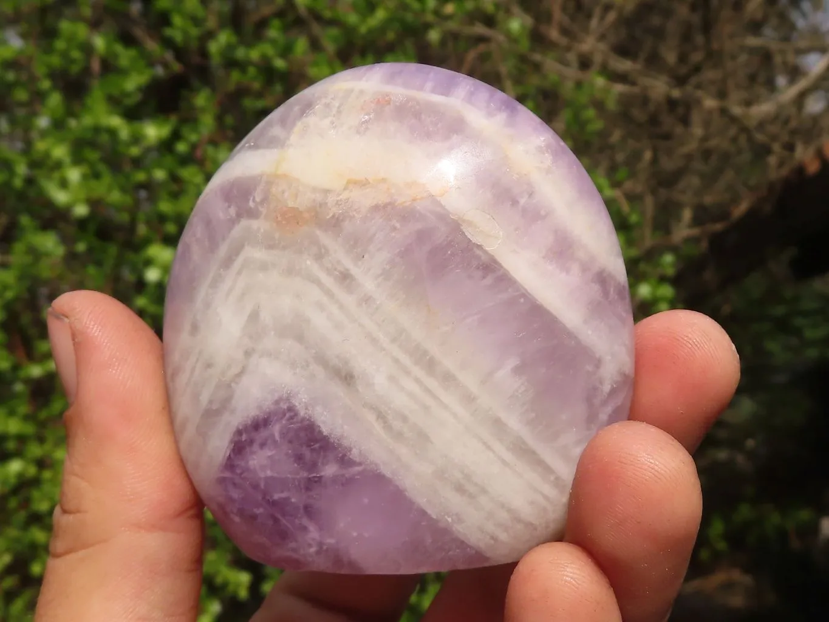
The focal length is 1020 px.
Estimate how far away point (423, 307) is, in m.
0.14
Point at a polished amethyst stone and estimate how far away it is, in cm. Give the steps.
Location: (396, 329)
Edges: (342, 570), (450, 72)
Apparent size = √((450 − 342)² + (570 − 72)²) = 510 px
Physical size ≈ 7.0 cm
Distance from the camera = focal length × physical size / apparent size = 1020 × 7.0 / 510 = 14.0 cm
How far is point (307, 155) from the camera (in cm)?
14.3
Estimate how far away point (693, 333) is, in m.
0.16
